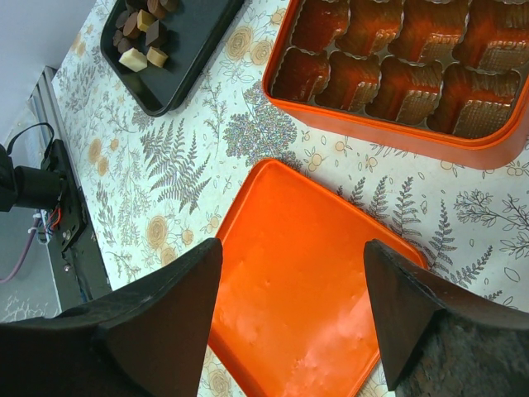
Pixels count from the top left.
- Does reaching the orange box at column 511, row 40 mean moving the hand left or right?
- Right
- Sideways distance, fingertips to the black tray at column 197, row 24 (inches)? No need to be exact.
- Left 5 in
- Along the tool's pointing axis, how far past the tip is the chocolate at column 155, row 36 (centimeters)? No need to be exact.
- About 38 cm
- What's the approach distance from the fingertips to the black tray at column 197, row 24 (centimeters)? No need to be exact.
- About 37 cm
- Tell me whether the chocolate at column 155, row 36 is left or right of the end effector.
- Left
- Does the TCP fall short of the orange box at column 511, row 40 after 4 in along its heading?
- Yep
